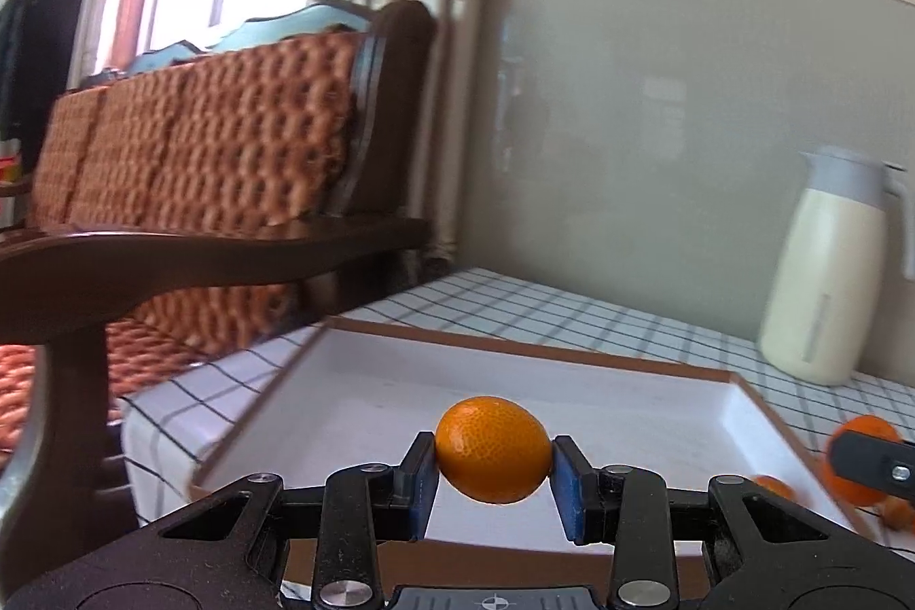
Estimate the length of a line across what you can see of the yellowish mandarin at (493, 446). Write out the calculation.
Actual span ≈ 3.0 cm
Endpoints: (493, 397), (493, 503)
Span in pixels = 503 - 397 = 106 px
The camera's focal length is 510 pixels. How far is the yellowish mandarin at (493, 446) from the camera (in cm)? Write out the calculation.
Depth = focal length * actual span / span in pixels = 510 * 3.0 / 106 = 14.4 cm
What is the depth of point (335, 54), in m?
0.639
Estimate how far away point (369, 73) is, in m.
0.621
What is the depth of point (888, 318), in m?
0.557
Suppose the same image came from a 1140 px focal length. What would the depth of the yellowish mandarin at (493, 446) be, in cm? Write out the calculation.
Depth = focal length * actual span / span in pixels = 1140 * 3.0 / 106 = 32.3 cm
